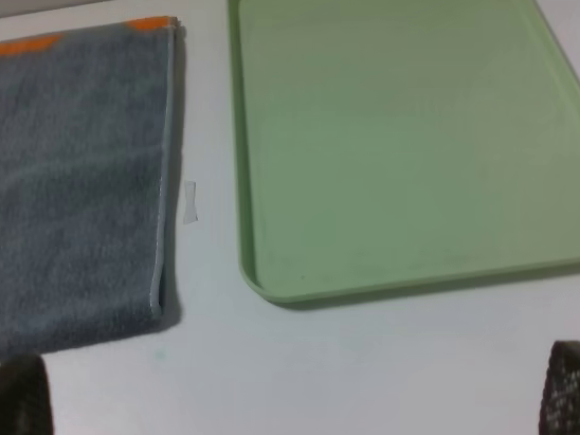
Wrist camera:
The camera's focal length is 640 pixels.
**Need to know the nearer one: pixel (518,150) or pixel (8,77).**
Pixel (518,150), I think.

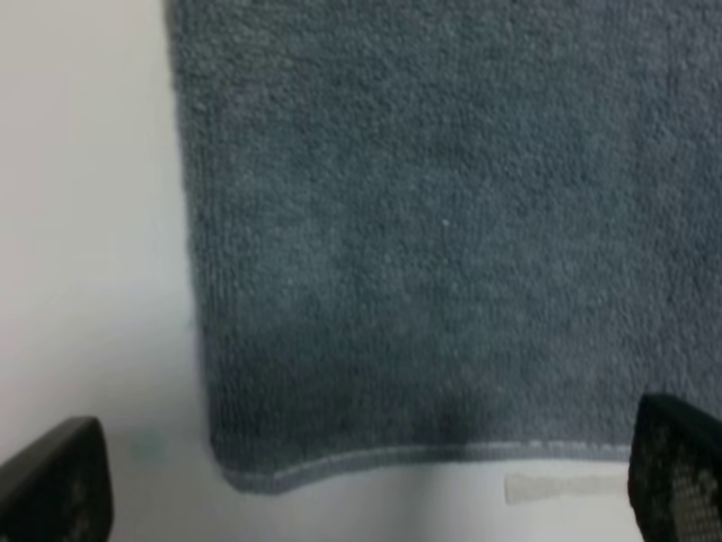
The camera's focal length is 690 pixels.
**Need to know the nearer one: pixel (29,114) or the pale strip at pixel (565,487).**
Pixel (29,114), I think.

